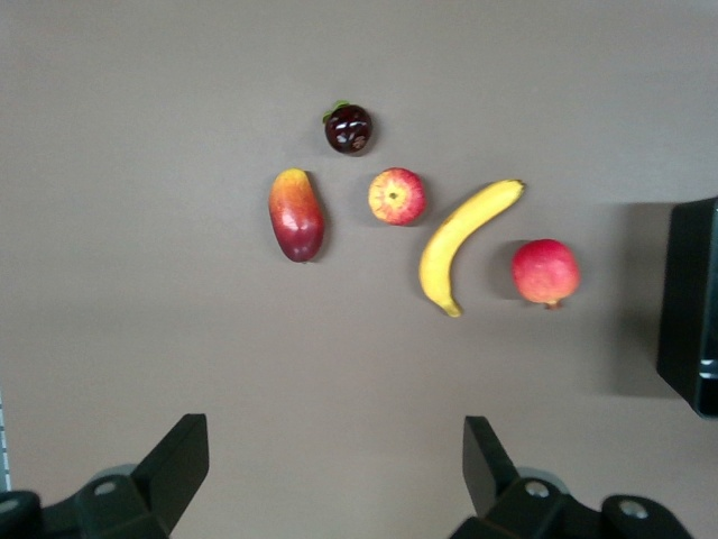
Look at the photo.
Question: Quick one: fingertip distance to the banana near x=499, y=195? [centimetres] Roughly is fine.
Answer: 44 centimetres

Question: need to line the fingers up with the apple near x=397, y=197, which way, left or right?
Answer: right

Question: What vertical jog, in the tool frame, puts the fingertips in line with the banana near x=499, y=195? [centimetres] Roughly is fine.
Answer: 13 centimetres up

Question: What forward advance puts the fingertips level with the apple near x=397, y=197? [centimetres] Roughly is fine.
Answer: 37 centimetres

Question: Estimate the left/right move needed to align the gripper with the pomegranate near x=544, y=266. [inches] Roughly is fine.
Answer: 9 inches to the right

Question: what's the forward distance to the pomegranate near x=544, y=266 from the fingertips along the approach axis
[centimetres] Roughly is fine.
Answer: 34 centimetres

